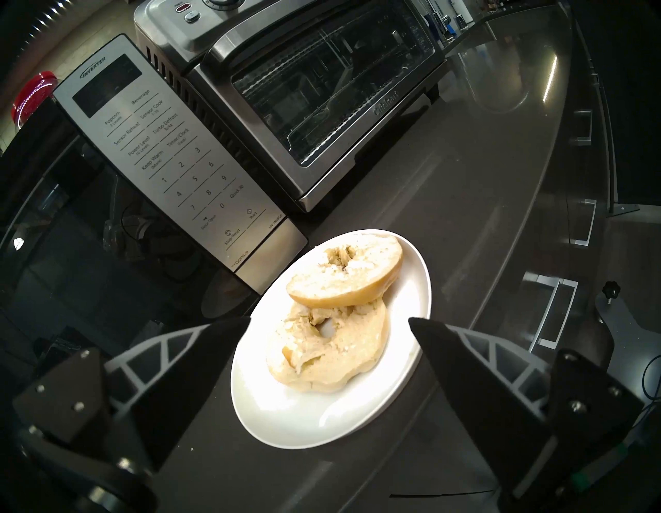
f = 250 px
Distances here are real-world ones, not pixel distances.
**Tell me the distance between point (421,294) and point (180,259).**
21.4 cm

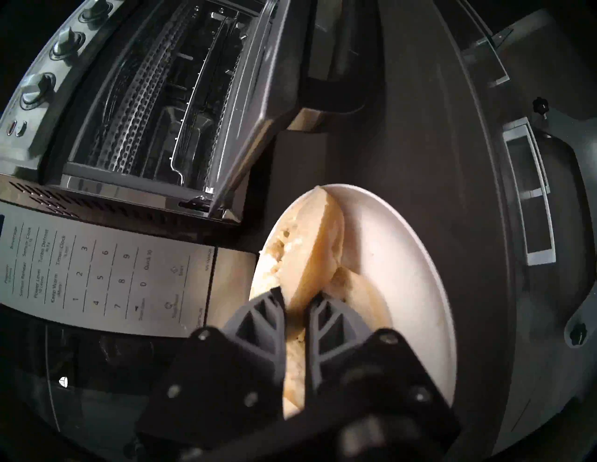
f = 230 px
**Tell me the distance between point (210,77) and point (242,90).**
5.8 cm

